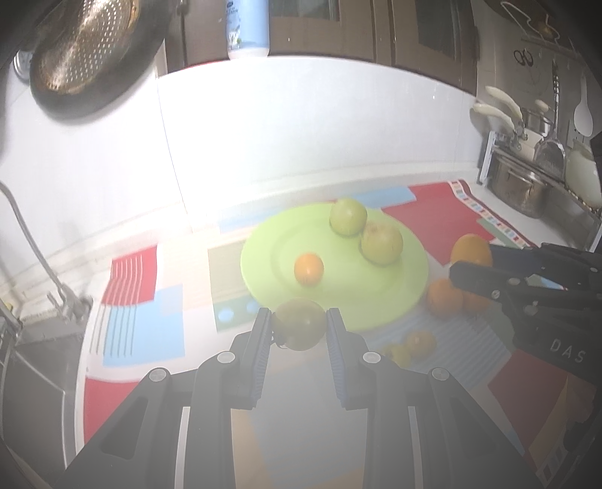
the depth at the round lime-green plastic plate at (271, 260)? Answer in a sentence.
It's roughly 267 mm from the lens.
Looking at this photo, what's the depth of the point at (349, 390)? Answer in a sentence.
It's 63 mm away.
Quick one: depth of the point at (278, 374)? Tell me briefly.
Depth: 173 mm.
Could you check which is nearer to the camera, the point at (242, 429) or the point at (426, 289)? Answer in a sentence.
It's the point at (242, 429).
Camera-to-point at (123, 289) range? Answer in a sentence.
That's 242 mm.
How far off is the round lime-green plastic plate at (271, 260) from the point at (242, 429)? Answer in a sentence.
I get 184 mm.
